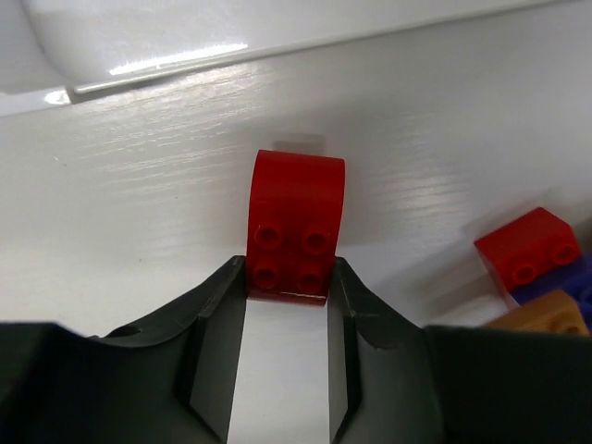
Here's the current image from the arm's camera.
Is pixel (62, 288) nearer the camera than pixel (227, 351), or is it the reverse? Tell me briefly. That would be pixel (227, 351).
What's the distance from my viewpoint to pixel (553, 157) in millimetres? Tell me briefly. That's 146 mm.
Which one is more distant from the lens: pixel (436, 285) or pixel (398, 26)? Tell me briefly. Pixel (436, 285).
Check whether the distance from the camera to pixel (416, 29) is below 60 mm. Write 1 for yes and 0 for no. 0
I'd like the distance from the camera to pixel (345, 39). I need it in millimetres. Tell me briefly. 124 mm from the camera.
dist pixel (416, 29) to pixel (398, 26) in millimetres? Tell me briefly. Around 7 mm, point to point.
